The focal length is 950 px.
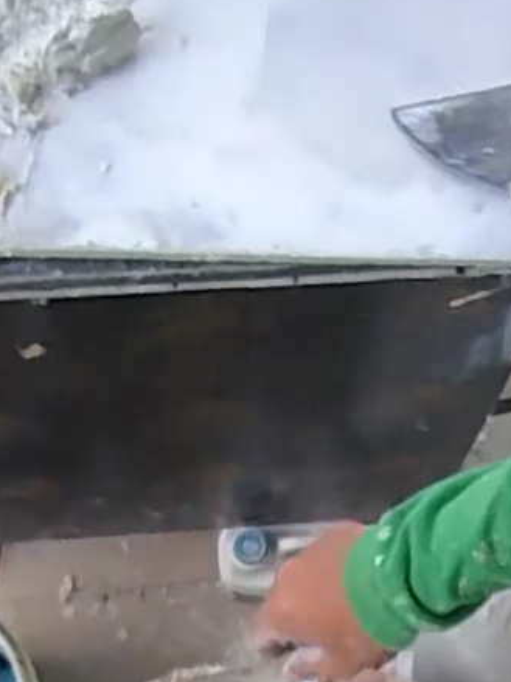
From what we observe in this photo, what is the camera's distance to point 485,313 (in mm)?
761

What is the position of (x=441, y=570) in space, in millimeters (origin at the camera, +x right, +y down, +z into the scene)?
(97, 120, 484)

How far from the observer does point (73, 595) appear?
4.431 feet

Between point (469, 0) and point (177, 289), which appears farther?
point (469, 0)

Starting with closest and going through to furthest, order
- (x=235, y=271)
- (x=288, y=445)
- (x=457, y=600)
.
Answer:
(x=457, y=600)
(x=235, y=271)
(x=288, y=445)

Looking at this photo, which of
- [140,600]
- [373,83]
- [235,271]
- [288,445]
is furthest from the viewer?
[140,600]

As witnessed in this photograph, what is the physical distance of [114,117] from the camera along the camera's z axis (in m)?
0.737

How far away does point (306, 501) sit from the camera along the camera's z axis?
45.09 inches

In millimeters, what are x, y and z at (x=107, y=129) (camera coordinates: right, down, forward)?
(-111, -159, 732)

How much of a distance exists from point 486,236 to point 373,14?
232 mm

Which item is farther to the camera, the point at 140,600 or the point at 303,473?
the point at 140,600

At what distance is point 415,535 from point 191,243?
0.932 ft

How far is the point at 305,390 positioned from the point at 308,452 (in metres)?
0.160

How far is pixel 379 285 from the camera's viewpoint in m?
0.712

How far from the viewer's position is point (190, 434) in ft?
3.078

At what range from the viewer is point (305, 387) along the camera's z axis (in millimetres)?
863

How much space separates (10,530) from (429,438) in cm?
51.4

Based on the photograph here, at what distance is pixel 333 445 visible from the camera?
0.993 metres

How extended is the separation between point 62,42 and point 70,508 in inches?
21.81

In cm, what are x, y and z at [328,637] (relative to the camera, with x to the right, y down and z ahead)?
(4.2, 17.0, 53.2)

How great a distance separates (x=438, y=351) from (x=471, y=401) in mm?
115

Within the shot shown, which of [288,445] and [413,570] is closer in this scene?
[413,570]

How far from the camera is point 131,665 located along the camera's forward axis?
4.311 feet
